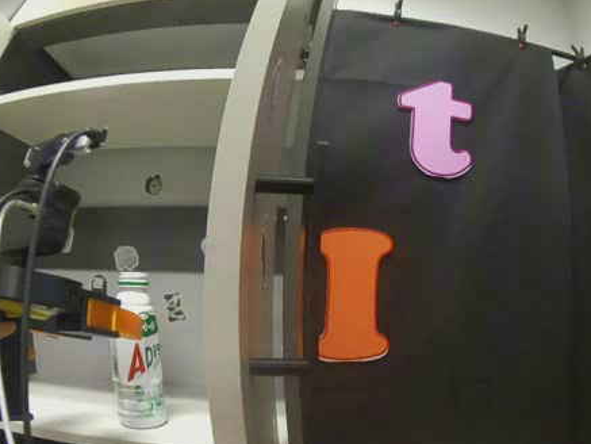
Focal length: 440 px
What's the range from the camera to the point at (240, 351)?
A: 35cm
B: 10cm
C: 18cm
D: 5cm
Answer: C: 18cm
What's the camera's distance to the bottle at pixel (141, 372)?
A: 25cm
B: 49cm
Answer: B: 49cm
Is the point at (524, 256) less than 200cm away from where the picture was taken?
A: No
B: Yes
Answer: B: Yes
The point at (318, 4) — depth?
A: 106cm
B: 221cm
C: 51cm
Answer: C: 51cm
